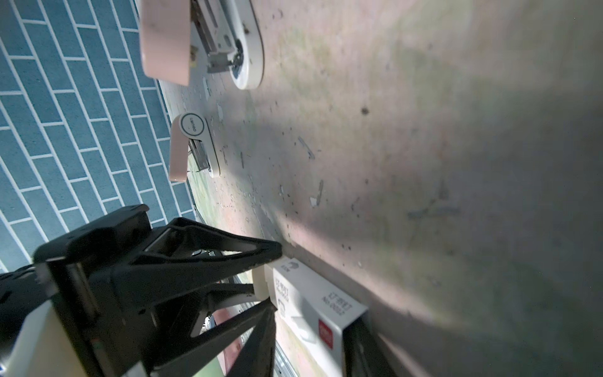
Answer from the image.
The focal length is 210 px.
Prompt: Can you tell how far pixel [265, 264] is from the camera? Measure in inches. A rough figure will do.
Response: 5 in

Prompt: Tell me how far into the scene pixel [179, 140] sits, measured from the camera. Measure in inches. A rough figure will do.
Response: 8 in

Prompt: Which is at less depth: pixel [264, 358] or pixel [69, 217]?
Response: pixel [264, 358]

Prompt: Which of these is closer to the viewer: pixel [156, 235] or pixel [495, 36]?
Response: pixel [495, 36]

Prompt: the depth at pixel [122, 365]? Measure in inches. A rough figure will do.
Response: 4 in

